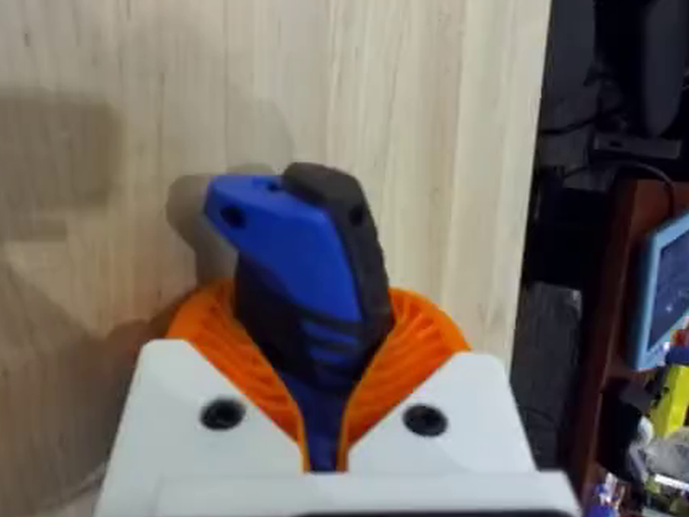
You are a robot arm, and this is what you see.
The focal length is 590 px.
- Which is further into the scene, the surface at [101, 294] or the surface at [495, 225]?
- the surface at [495, 225]
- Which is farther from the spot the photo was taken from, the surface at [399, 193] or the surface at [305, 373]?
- the surface at [399, 193]
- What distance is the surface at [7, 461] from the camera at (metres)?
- 0.149 meters
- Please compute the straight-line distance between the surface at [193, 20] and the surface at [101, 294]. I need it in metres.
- 0.077 meters
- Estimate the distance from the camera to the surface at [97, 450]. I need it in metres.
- 0.170 meters
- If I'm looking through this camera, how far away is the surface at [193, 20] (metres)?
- 0.152 meters
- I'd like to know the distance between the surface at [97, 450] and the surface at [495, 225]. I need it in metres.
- 0.225 meters
